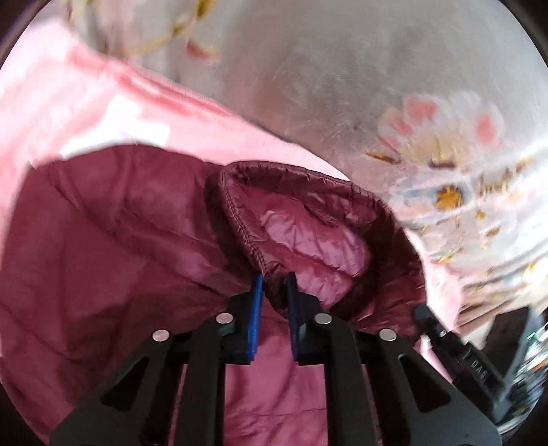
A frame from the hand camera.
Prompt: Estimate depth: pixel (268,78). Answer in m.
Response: 0.178 m or so.

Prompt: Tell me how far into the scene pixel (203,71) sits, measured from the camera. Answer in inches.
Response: Estimated at 7.0 in.

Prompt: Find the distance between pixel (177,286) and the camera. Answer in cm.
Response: It's 12.5 cm away.

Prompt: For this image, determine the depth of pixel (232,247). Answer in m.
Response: Pixel (232,247) sits about 0.153 m away.

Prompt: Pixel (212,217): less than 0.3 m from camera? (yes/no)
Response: Yes

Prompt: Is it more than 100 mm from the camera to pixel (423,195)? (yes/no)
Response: Yes

